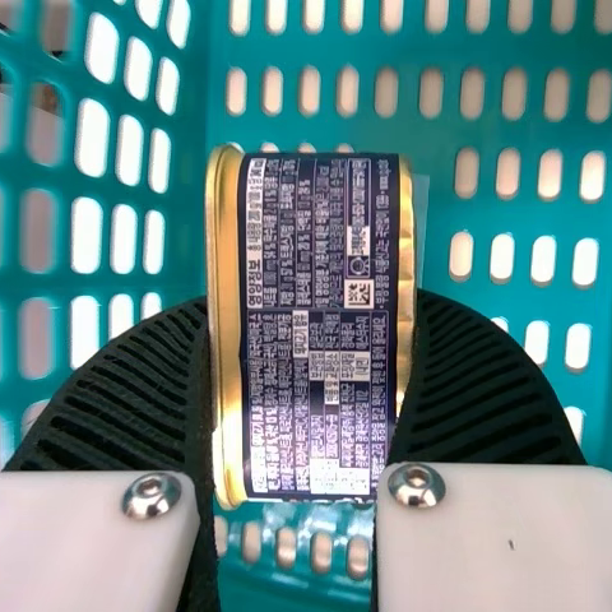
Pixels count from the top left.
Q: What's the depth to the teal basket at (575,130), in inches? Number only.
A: 8.6
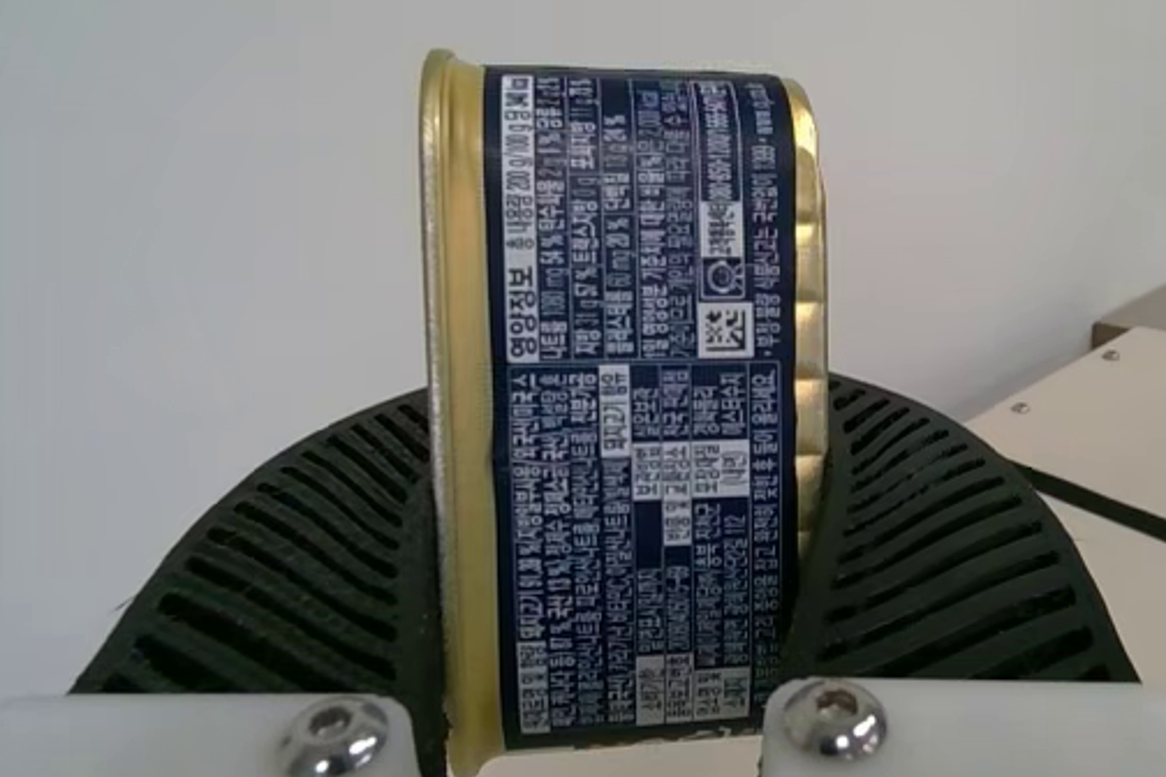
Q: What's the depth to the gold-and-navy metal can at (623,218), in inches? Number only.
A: 4.0
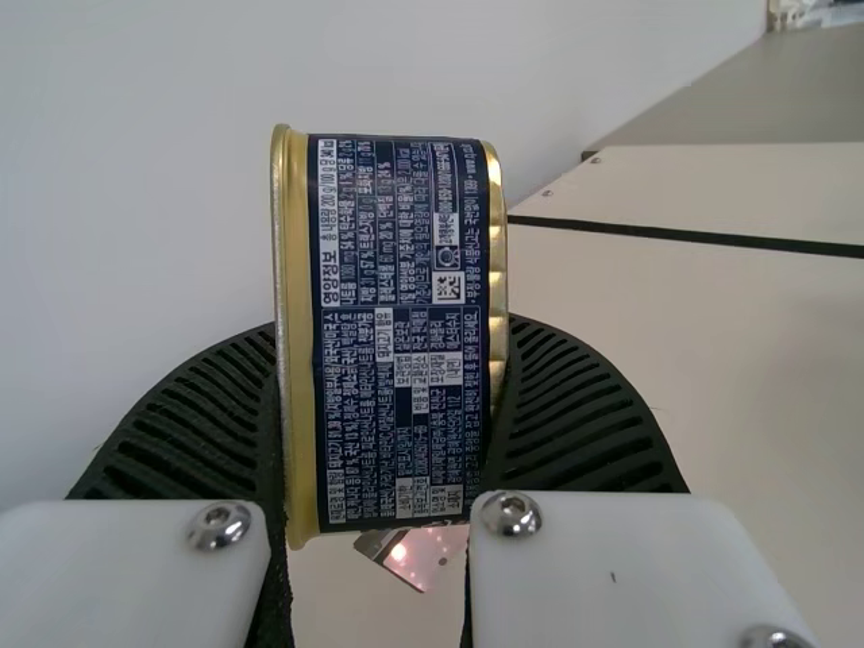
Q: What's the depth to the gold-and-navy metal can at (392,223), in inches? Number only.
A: 4.0
